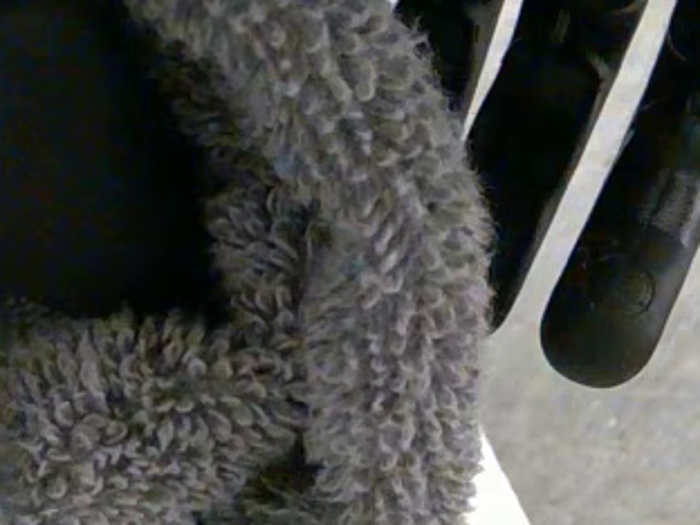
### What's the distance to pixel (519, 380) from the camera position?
0.700 meters

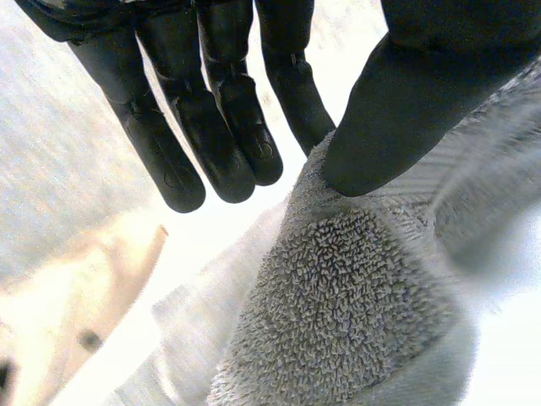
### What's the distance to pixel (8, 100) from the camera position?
0.656 meters

